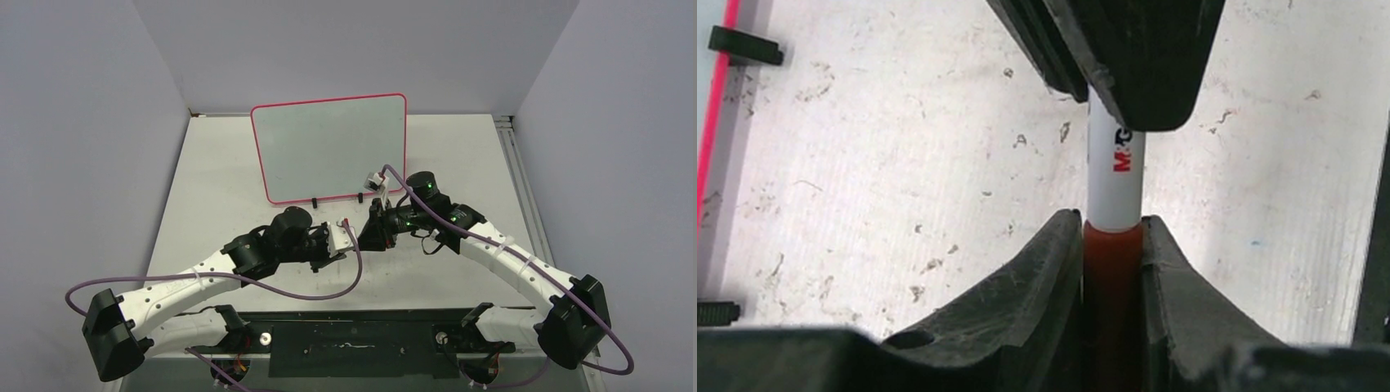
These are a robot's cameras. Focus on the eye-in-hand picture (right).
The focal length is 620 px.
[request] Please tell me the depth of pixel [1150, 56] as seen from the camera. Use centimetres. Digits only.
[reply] 8.3
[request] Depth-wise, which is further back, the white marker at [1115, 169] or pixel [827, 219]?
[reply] pixel [827, 219]
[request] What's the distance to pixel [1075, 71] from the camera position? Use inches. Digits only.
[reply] 4.0
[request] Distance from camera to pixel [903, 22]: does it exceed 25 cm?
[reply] yes
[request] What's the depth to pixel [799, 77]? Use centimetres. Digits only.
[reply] 36.2
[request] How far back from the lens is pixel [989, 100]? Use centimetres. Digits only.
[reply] 32.9
